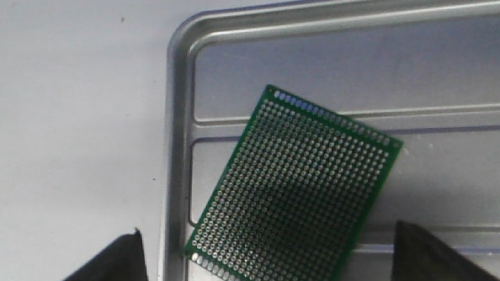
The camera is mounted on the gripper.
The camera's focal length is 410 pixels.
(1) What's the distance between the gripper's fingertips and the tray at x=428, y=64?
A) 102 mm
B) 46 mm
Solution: A)
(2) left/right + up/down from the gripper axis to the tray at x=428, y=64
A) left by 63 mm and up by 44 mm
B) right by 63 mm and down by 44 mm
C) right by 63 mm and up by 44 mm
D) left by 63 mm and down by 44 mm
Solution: C)
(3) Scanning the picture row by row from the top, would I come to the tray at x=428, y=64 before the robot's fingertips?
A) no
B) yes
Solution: B)
